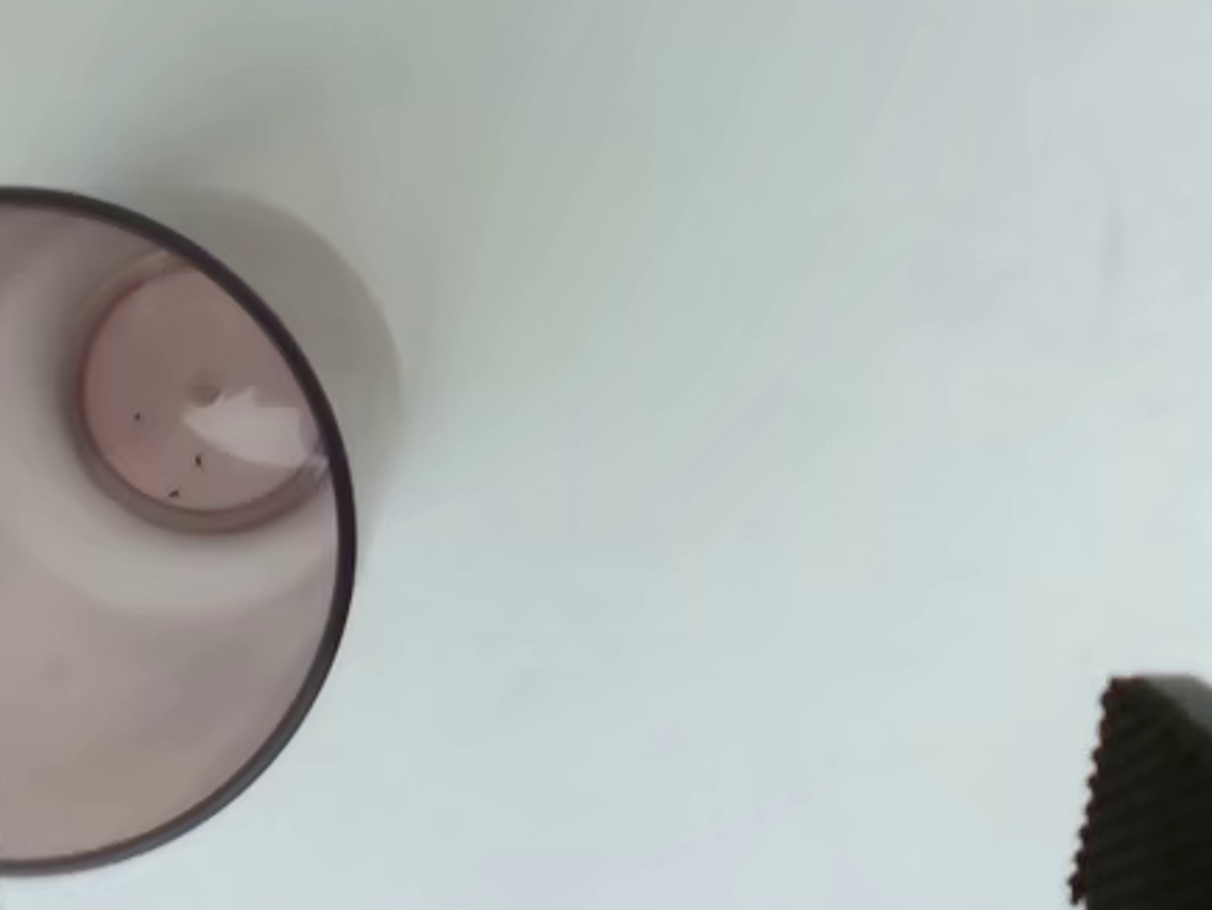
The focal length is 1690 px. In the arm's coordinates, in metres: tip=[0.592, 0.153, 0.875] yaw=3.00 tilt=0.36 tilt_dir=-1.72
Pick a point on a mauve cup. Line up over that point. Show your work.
Mauve cup: at (23, 400)
Going straight down, the gripper lands at: (506, 501)
Error right in the image: about -0.067 m
Error up in the image: about 0.016 m
Image right, in the arm's axes = (cos(yaw), sin(yaw)) = (cos(3.00), sin(3.00)) = (-0.990, 0.141)
Image up, in the arm's axes = (-sin(yaw), cos(yaw)) = (-0.141, -0.990)
Move = error right * image right + error up * image up = -0.067 * (-0.990, 0.141) + 0.016 * (-0.141, -0.990) = (0.064, -0.025) m
Target = tip + move = (0.592, 0.153) + (0.064, -0.025) = (0.656, 0.128) m
Length of the move = sqrt(0.064^2 + (-0.025)^2) = 0.069 m
Lined up before moving (within 0.02 m)? 0.069 >= 0.02, so no
